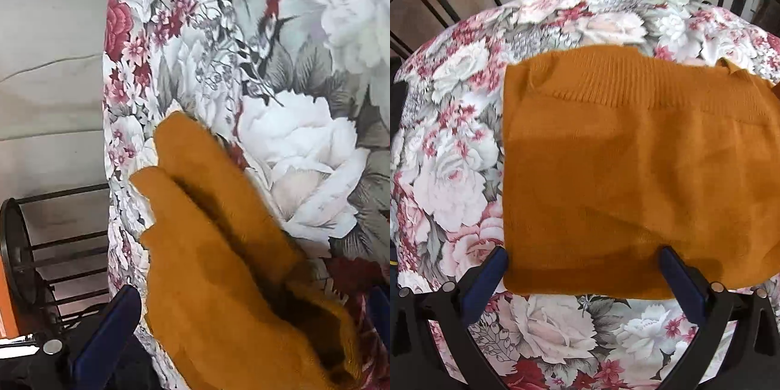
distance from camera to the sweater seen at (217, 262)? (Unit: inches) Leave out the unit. 5.2
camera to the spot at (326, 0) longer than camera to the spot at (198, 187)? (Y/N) N
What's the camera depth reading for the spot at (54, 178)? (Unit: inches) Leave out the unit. 33.0
